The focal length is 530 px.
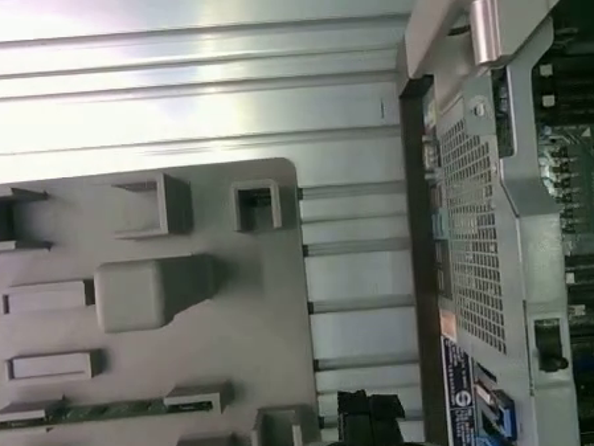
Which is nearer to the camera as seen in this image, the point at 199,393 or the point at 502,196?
the point at 502,196

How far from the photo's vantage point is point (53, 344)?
0.364m

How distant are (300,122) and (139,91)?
0.379ft

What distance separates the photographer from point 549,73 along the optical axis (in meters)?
0.324

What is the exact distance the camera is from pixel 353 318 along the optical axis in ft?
1.188

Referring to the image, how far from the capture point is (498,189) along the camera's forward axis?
0.209 metres

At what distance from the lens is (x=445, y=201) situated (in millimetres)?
306

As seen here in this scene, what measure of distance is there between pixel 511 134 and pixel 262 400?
243 millimetres

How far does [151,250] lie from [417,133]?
0.641 ft

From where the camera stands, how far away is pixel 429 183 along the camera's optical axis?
1.115 feet

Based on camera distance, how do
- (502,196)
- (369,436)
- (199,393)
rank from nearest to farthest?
(369,436), (502,196), (199,393)

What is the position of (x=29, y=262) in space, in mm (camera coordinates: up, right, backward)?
(-27, -180, -367)

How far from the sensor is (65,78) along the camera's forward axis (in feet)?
1.240

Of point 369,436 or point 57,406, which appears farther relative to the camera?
point 57,406

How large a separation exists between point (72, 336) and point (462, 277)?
10.21 inches

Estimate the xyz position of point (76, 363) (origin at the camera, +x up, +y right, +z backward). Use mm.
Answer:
(-92, -144, -353)

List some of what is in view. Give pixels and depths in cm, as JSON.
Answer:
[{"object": "ram", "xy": [101, 412], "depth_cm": 35.0}]

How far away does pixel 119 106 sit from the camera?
14.77 inches
